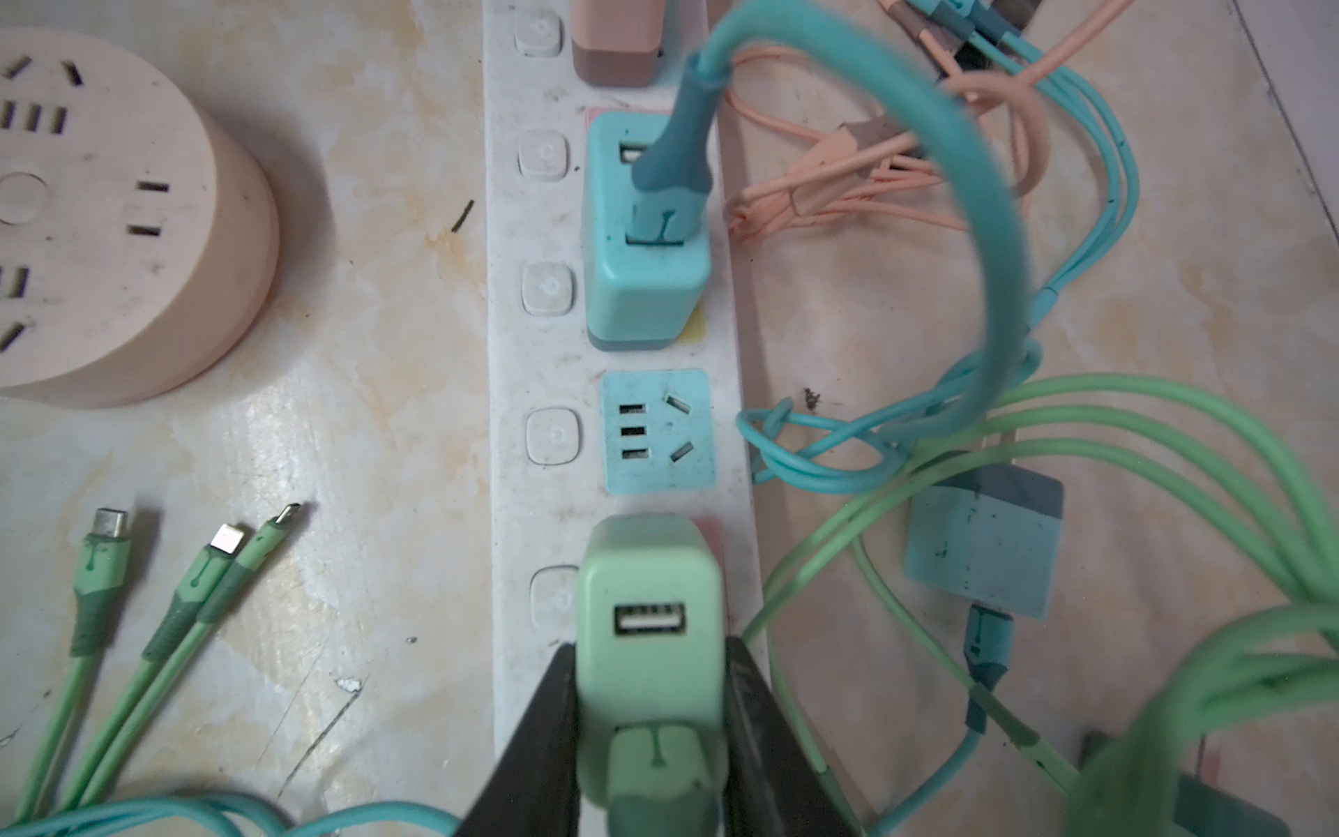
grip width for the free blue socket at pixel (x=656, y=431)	33 mm
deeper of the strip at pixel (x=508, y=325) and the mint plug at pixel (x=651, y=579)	the strip
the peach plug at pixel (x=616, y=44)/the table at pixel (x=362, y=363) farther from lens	the table
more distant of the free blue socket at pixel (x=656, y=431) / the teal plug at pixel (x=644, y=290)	the free blue socket
